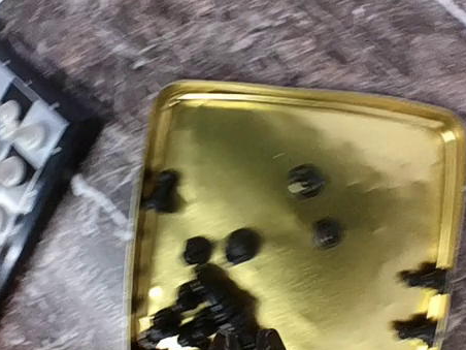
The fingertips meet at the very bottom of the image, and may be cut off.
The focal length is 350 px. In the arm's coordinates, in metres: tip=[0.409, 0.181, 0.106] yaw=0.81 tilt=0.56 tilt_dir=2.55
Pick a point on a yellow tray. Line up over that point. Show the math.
Yellow tray: at (391, 156)
Going straight down, the gripper lands at: (264, 279)
Error right in the picture ≈ 0.071 m
Error up in the picture ≈ 0.066 m
Picture right, in the arm's axes = (cos(yaw), sin(yaw)) = (cos(0.81), sin(0.81)) = (0.689, 0.724)
Picture up, in the arm's axes = (-sin(yaw), cos(yaw)) = (-0.724, 0.689)
Move = error right * picture right + error up * picture up = 0.071 * (0.689, 0.724) + 0.066 * (-0.724, 0.689) = (0.001, 0.097) m
Goal = tip + move = (0.409, 0.181) + (0.001, 0.097) = (0.410, 0.278) m
Distance to move = sqrt(0.001^2 + 0.097^2) = 0.097 m
Already lined up (within 0.02 m)? 0.097 >= 0.02, so no
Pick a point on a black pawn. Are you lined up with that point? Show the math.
Black pawn: at (244, 242)
Going straight down, the gripper lands at: (264, 279)
Error right in the picture ≈ -0.010 m
Error up in the picture ≈ 0.021 m
Picture right, in the arm's axes = (cos(yaw), sin(yaw)) = (cos(0.81), sin(0.81)) = (0.689, 0.724)
Picture up, in the arm's axes = (-sin(yaw), cos(yaw)) = (-0.724, 0.689)
Move = error right * picture right + error up * picture up = -0.010 * (0.689, 0.724) + 0.021 * (-0.724, 0.689) = (-0.022, 0.007) m
Goal = tip + move = (0.409, 0.181) + (-0.022, 0.007) = (0.387, 0.188) m
Distance to move = sqrt((-0.022)^2 + 0.007^2) = 0.023 m
Lined up (within 0.02 m)? 0.023 >= 0.02, so no
